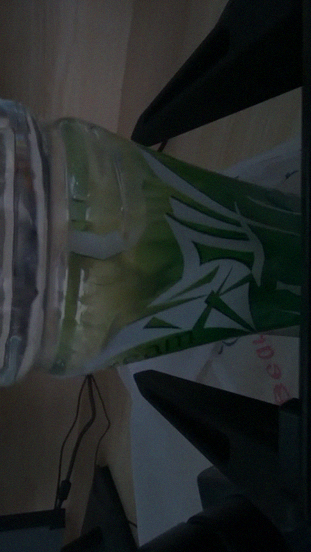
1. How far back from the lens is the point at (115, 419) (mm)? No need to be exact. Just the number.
402
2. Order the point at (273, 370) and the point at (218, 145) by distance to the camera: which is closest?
point at (273, 370)
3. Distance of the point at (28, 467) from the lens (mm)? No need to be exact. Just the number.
541
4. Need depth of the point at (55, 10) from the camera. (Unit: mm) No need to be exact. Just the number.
301
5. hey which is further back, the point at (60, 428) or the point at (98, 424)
point at (60, 428)
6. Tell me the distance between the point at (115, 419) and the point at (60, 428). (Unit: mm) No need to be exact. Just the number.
204
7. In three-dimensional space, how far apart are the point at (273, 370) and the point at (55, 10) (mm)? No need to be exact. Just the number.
399
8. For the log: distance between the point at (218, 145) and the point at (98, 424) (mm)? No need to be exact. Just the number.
433
